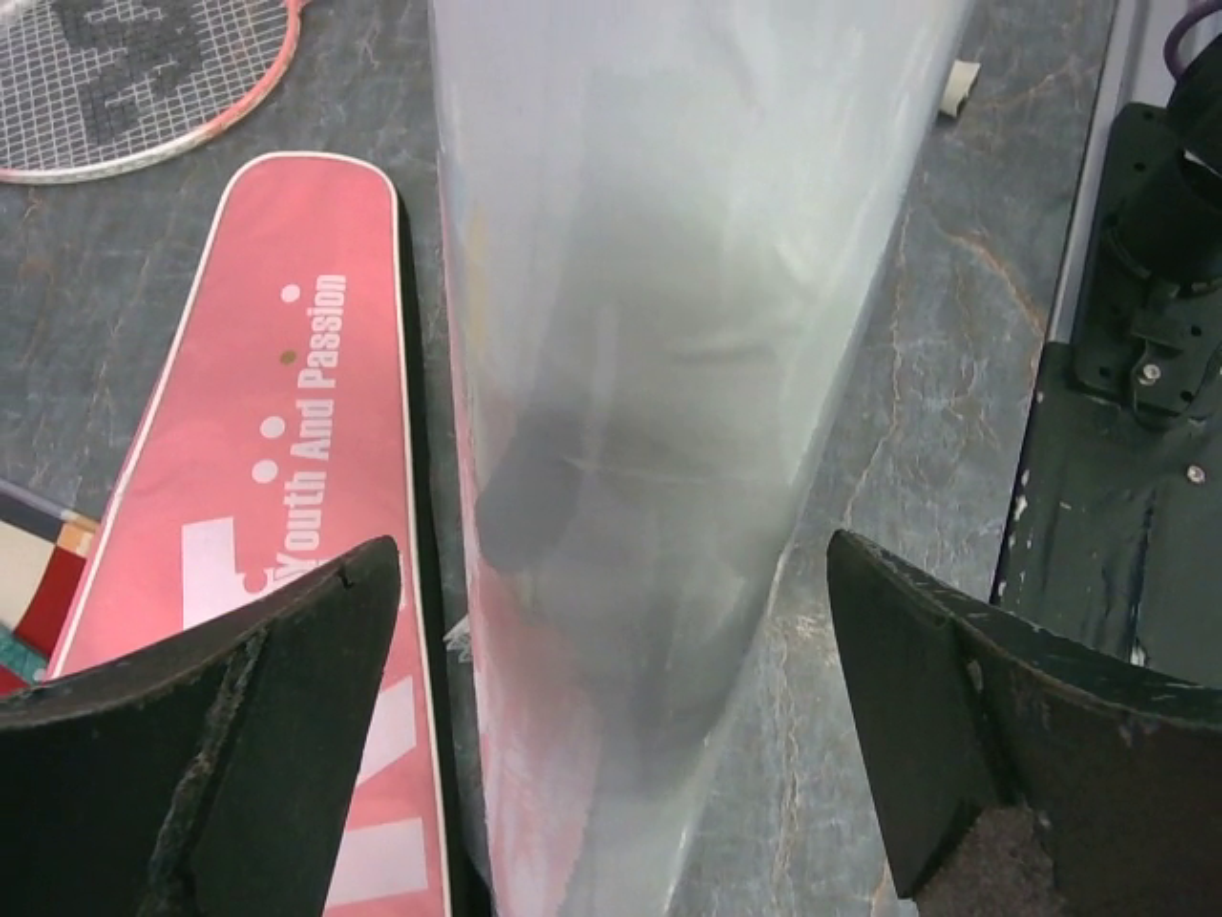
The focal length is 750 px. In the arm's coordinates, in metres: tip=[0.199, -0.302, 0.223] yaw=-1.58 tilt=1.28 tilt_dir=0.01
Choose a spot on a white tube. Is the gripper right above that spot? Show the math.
White tube: pixel (676, 176)
Spot straight below the gripper: (649, 682)
Offset right in the picture ~ 0.013 m
Offset up in the picture ~ 0.022 m
Picture right, in the arm's axes = (cos(yaw), sin(yaw)) = (cos(-1.58), sin(-1.58)) = (-0.009, -1.000)
Picture up, in the arm's axes = (-sin(yaw), cos(yaw)) = (1.000, -0.009)
Move = offset right * picture right + offset up * picture up = 0.013 * (-0.009, -1.000) + 0.022 * (1.000, -0.009) = (0.022, -0.013) m
New position = tip + move = (0.199, -0.302) + (0.022, -0.013) = (0.221, -0.315) m
Distance to move = sqrt(0.022**2 + (-0.013)**2) = 0.026 m
Lined up (within 0.02 m)? 0.026 >= 0.02, so no
